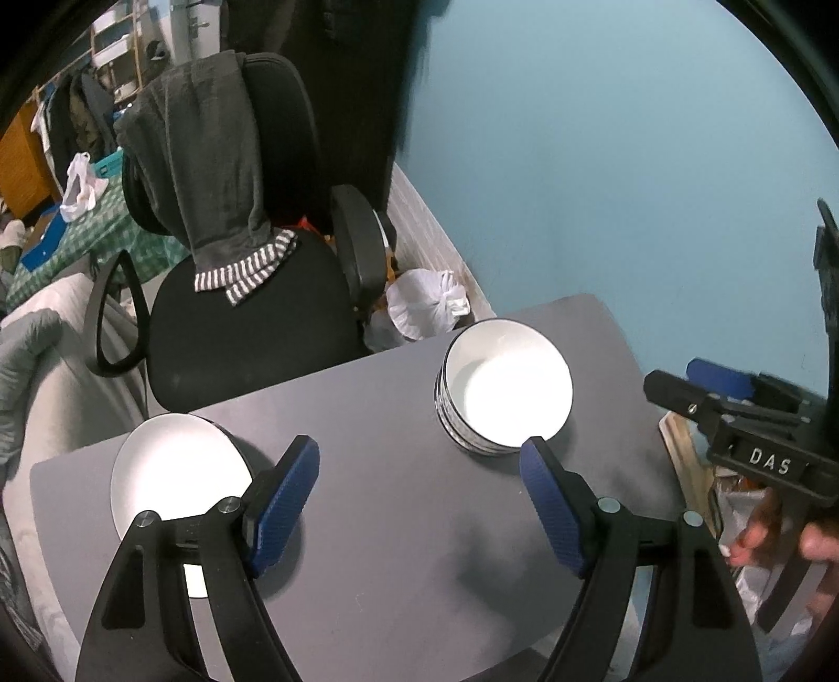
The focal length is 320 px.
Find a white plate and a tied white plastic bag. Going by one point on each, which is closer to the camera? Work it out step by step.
White plate: at (176, 465), depth ≈ 24.3 cm
Tied white plastic bag: at (426, 301), depth ≈ 79.4 cm
Comparison: 24.3 < 79.4
Closer: white plate
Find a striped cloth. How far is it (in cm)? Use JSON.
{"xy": [243, 275], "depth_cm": 59.1}
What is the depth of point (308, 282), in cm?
62.5
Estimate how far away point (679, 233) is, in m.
0.273
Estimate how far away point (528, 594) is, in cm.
25.8
